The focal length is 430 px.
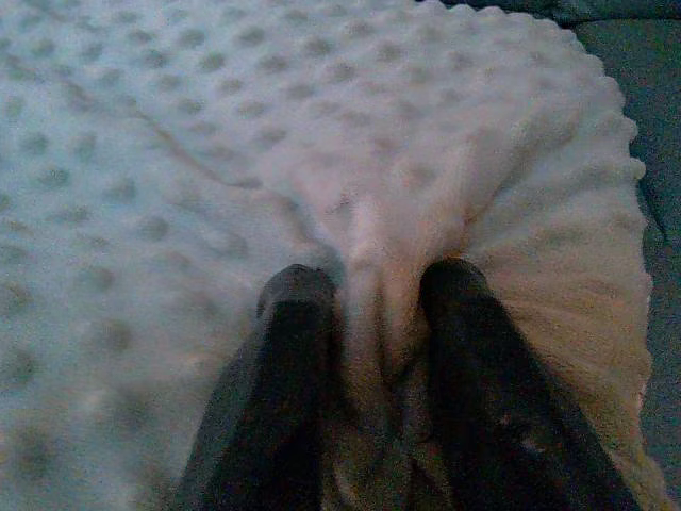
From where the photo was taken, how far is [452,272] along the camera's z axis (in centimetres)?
8.5

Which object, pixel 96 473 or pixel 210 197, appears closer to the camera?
pixel 96 473

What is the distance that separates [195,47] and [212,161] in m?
0.06

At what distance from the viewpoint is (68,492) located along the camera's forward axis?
70mm

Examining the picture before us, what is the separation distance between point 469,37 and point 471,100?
0.05 meters

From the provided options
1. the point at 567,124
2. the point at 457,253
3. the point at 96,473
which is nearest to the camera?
the point at 96,473

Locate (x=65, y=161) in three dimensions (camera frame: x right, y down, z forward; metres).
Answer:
(-0.078, -0.025, 0.121)

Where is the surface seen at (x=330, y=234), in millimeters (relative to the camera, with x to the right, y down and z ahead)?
(-2, -4, 99)

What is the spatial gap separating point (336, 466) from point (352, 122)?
0.09 metres

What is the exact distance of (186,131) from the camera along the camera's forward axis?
13.3cm

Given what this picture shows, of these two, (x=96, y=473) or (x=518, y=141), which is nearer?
(x=96, y=473)

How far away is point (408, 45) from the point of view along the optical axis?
0.16 metres

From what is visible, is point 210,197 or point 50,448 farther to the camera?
point 210,197

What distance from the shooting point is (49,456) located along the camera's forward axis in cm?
7.2

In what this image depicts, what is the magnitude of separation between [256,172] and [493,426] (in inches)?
3.50

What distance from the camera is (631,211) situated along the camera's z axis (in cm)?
11.3

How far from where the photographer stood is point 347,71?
14.8 centimetres

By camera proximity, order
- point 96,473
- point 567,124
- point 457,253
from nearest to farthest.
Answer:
1. point 96,473
2. point 457,253
3. point 567,124

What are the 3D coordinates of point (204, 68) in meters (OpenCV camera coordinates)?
(-0.048, -0.064, 0.151)

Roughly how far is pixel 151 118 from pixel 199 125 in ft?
0.05

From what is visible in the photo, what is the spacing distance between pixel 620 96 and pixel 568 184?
2.37 inches

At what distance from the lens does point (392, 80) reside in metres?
0.14

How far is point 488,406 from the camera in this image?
0.06m
